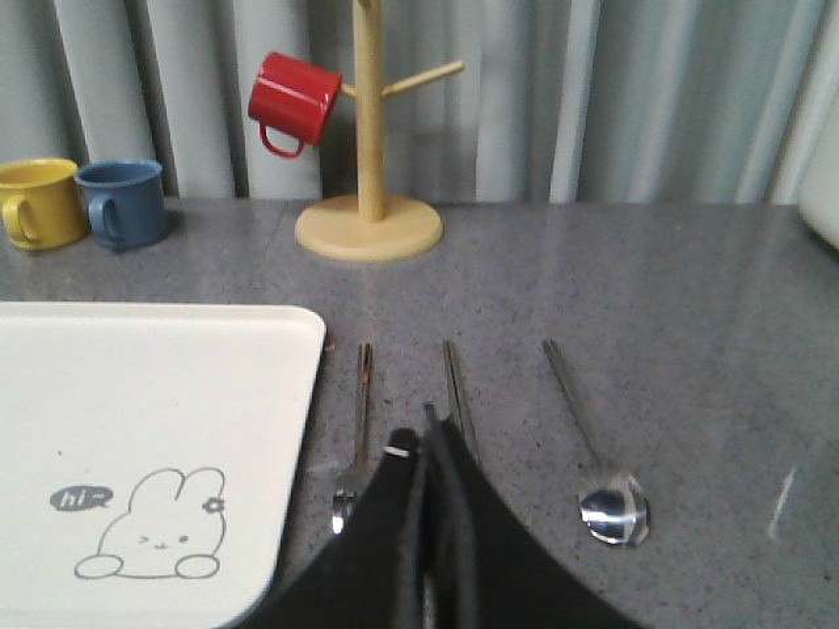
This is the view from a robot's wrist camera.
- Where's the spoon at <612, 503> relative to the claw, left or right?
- Right.
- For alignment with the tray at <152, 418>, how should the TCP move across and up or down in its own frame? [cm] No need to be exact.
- Left by 17 cm and down by 14 cm.
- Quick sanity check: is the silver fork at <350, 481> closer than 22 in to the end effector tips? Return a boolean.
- True
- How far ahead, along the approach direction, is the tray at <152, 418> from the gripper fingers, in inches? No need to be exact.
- Roughly 10 in.
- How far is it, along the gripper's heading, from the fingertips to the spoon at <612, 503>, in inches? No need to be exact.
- Roughly 8 in.
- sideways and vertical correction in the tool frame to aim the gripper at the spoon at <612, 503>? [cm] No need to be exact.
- Right by 10 cm and down by 16 cm.
